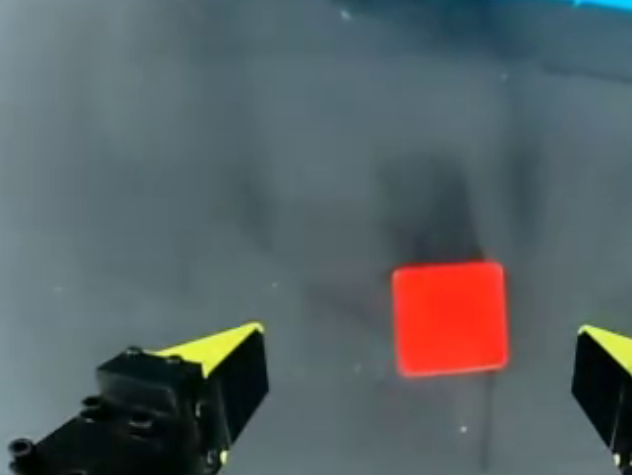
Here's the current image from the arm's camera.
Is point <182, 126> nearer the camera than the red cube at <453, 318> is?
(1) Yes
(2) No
2
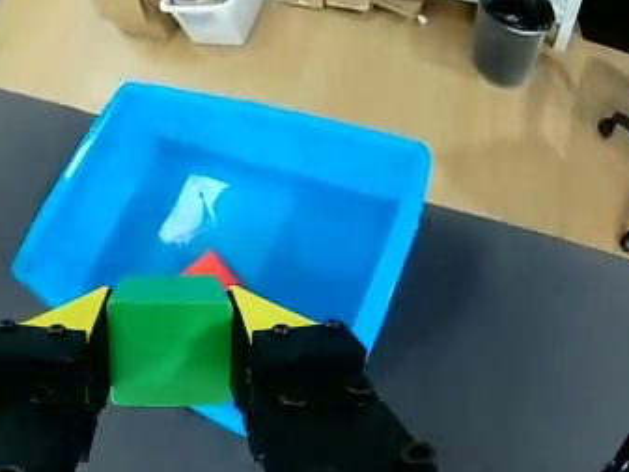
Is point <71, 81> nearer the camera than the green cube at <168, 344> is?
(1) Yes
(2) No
2
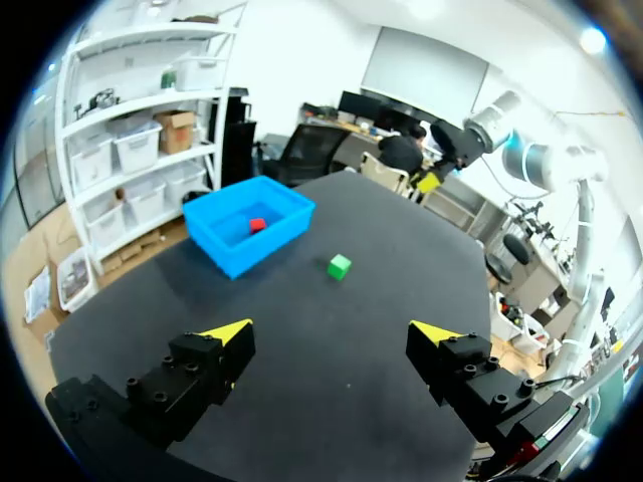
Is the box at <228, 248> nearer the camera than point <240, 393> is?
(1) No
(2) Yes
1
